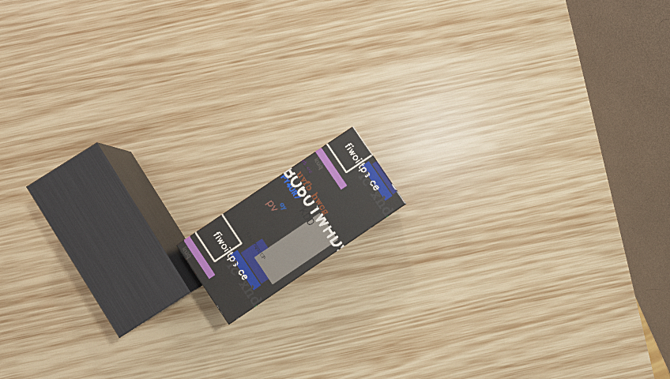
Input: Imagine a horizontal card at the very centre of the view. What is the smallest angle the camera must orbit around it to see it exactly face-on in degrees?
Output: 2 degrees.
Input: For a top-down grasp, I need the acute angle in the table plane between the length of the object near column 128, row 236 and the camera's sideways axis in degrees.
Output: 57 degrees.
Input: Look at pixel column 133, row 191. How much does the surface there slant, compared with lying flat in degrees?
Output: 90 degrees.
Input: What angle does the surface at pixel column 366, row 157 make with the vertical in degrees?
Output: 90 degrees.
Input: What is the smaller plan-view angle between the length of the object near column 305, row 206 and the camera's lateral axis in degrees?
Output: 34 degrees.
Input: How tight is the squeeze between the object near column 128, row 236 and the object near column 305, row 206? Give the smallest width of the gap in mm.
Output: 4 millimetres.
